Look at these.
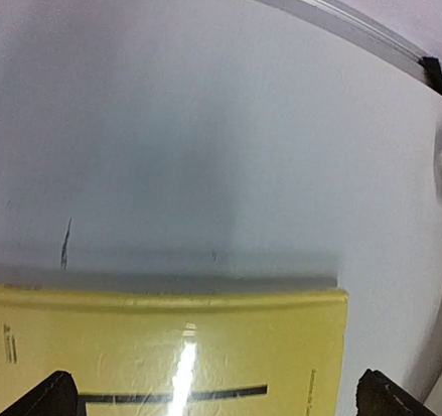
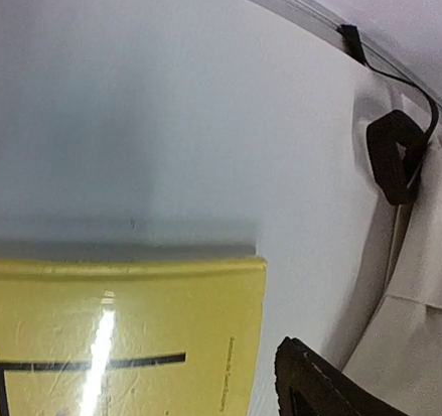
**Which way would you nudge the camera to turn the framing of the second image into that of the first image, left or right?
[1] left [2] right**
1

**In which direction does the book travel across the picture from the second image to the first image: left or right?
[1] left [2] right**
2

